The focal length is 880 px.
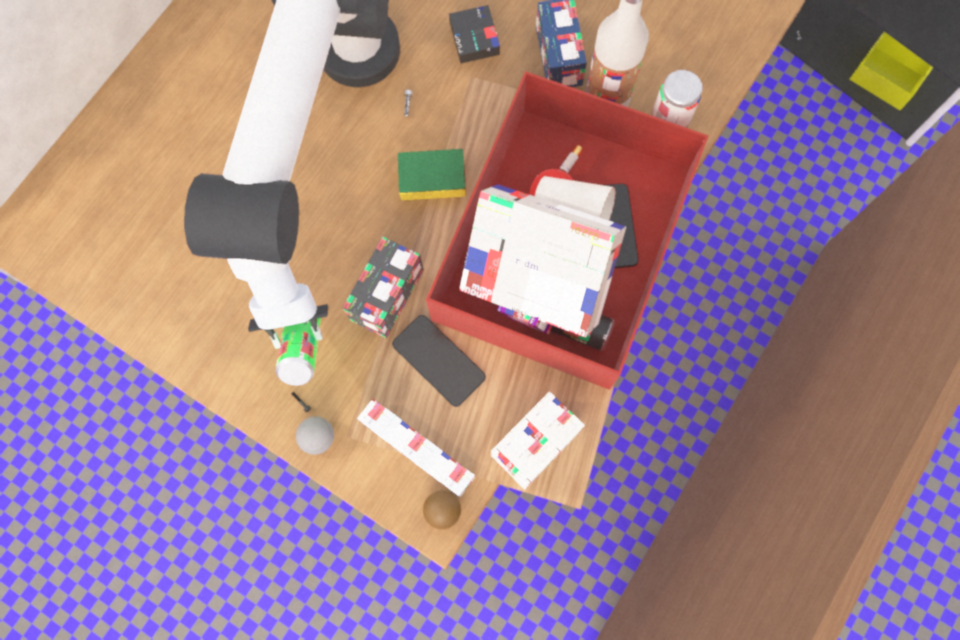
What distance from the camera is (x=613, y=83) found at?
1.38 metres

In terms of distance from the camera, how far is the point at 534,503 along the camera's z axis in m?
2.08

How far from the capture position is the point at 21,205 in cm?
146.2

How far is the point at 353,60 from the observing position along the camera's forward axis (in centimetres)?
147.6

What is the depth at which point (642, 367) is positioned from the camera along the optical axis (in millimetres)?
2159

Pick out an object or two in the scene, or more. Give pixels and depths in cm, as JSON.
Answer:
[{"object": "can", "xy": [297, 354], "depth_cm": 123.2}, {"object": "box", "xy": [541, 258], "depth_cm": 123.1}]

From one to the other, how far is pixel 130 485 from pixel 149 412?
178 millimetres

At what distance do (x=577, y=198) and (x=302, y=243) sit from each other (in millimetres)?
460

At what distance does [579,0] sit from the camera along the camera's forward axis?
1544mm

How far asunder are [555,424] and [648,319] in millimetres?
976

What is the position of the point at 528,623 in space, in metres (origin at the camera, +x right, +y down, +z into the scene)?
(0.111, 0.693, 2.012)

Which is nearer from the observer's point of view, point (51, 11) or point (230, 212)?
point (230, 212)

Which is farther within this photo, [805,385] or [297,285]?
[805,385]

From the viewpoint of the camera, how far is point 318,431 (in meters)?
1.30

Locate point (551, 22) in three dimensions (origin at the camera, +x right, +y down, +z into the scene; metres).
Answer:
(0.118, -0.490, 1.450)

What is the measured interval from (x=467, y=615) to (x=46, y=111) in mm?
1354

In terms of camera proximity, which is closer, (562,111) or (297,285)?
(297,285)

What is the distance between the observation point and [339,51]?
146.5cm
